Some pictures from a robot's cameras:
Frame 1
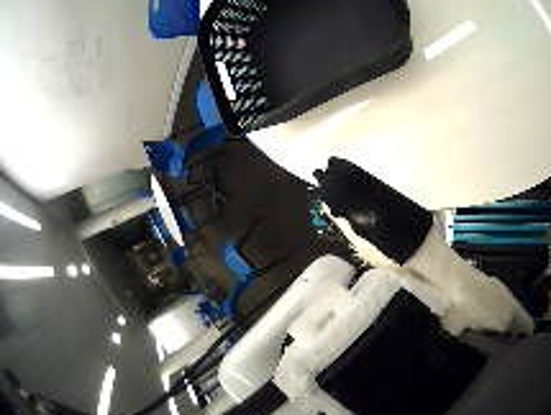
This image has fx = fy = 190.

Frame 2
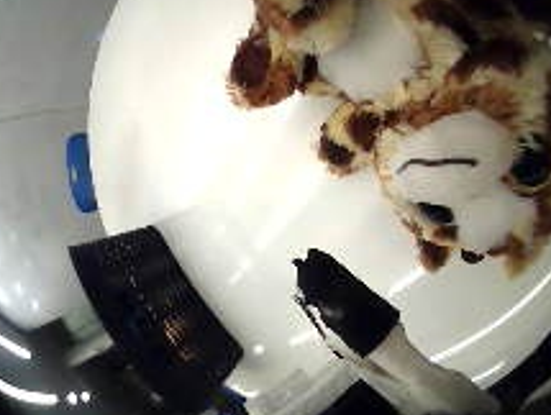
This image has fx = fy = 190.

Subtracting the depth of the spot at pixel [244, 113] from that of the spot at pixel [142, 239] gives 0.1 m.
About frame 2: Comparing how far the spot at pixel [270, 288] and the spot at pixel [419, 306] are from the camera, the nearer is the spot at pixel [419, 306].
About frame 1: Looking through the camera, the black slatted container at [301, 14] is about 0.3 m away.
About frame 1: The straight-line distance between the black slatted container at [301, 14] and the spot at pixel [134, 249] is 7.0 m.
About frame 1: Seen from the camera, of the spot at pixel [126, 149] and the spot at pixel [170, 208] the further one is the spot at pixel [126, 149].
